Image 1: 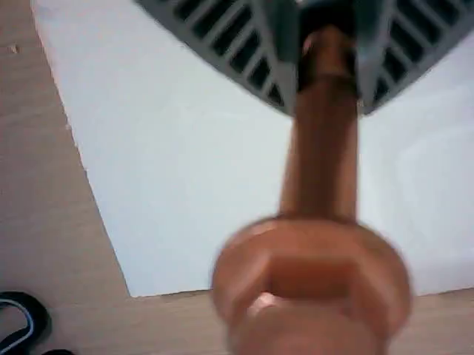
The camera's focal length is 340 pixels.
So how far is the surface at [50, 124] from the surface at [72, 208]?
The Euclidean distance from the surface at [50, 124] to the surface at [72, 208] measures 61 millimeters.

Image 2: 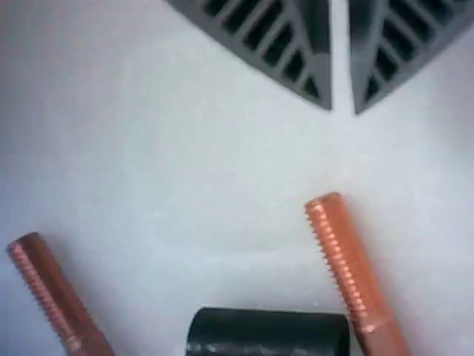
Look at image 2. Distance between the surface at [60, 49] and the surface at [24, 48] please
From the surface at [60, 49] to the surface at [24, 48] it is 15 millimeters.

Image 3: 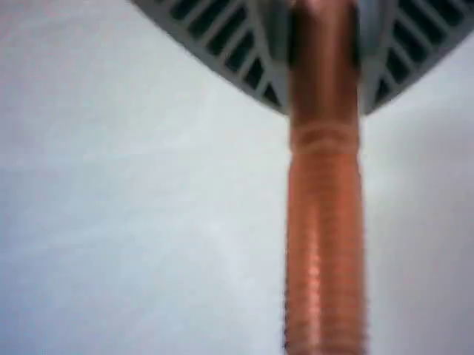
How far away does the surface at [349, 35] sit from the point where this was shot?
The surface at [349, 35] lies at roughly 80 millimeters from the camera.

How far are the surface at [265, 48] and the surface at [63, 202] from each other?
A straight line from the surface at [265, 48] to the surface at [63, 202] would be 133 millimeters long.

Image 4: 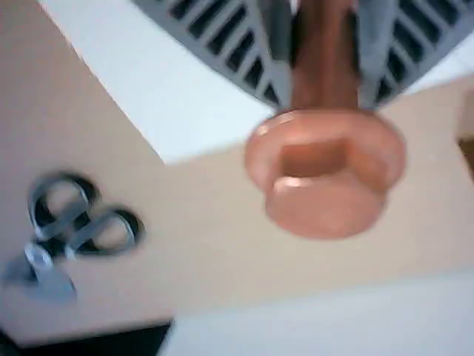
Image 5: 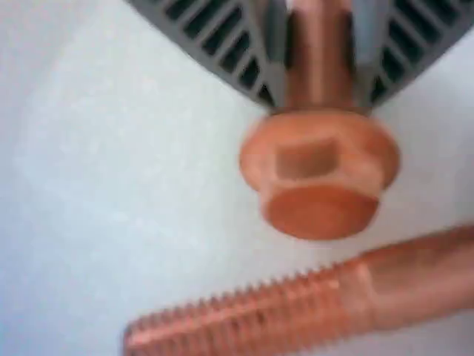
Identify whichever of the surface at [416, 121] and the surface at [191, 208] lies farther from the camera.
From the camera's viewpoint, the farther of the surface at [416, 121] and the surface at [191, 208] is the surface at [191, 208].

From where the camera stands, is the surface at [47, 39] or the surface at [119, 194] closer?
Of the two, the surface at [47, 39] and the surface at [119, 194], the one nearest the camera is the surface at [47, 39].

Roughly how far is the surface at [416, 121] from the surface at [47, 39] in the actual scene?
Straight-line distance, the surface at [416, 121] to the surface at [47, 39]: 104 millimeters.

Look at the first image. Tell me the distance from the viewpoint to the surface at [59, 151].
The camera sees the surface at [59, 151] at a depth of 236 millimeters.

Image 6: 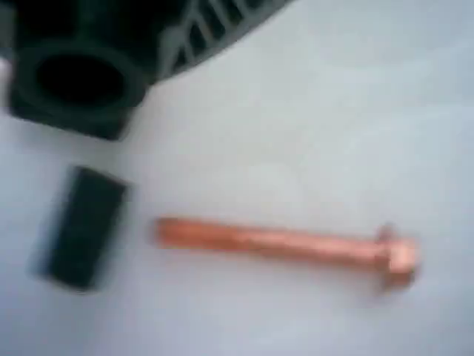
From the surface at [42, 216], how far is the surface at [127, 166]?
The distance of the surface at [42, 216] from the surface at [127, 166] is about 62 millimeters.

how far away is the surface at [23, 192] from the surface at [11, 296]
As the crow flies, the surface at [11, 296] to the surface at [23, 192] is 66 millimeters.

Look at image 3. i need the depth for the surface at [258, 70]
The picture puts the surface at [258, 70] at a depth of 80 millimeters.

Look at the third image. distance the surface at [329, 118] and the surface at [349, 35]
The surface at [349, 35] lies at a distance from the surface at [329, 118] of about 22 millimeters.

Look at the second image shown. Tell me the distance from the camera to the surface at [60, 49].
The z-distance from the camera to the surface at [60, 49] is 156 millimeters.

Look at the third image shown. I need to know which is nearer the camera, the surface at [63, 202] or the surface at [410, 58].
The nearer to the camera, of the surface at [63, 202] and the surface at [410, 58], is the surface at [410, 58].

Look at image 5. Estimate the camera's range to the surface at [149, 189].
The picture puts the surface at [149, 189] at a depth of 115 millimeters.

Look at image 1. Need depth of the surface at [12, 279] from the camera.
In camera coordinates, the surface at [12, 279] has a depth of 216 millimeters.

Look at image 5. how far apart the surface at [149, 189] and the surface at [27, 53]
As the crow flies, the surface at [149, 189] to the surface at [27, 53] is 53 millimeters.

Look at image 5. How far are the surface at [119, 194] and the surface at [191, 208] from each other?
The distance from the surface at [119, 194] to the surface at [191, 208] is 26 millimeters.

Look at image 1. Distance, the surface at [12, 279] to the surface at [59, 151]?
Straight-line distance, the surface at [12, 279] to the surface at [59, 151]: 89 millimeters.

